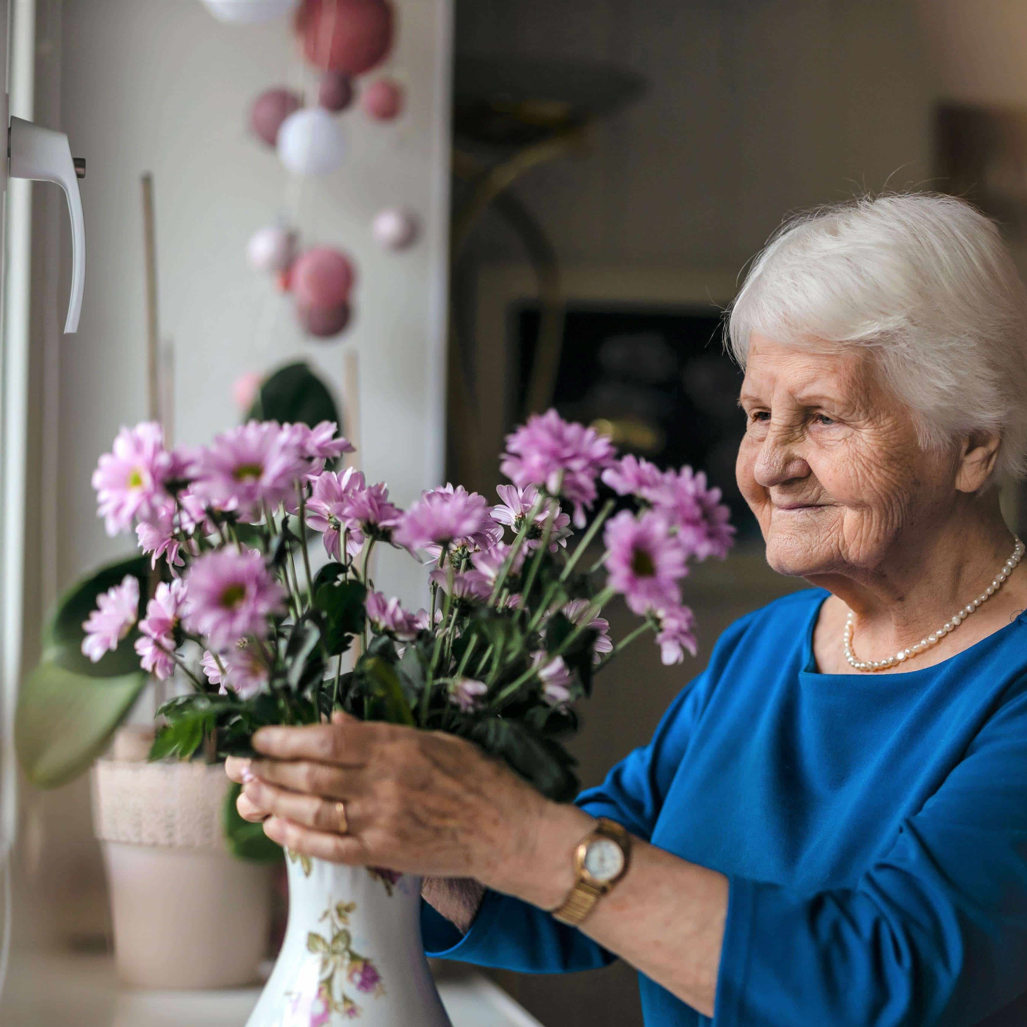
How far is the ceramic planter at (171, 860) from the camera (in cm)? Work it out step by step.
Endpoints: (181, 763), (181, 989)
Real size ≈ 23.1 cm
Size in pixels = 989 - 763 = 226 px
Focal length ≈ 1250 px
Depth = focal length × real size / size in pixels = 1250 × 23.1 / 226 = 127.8 cm
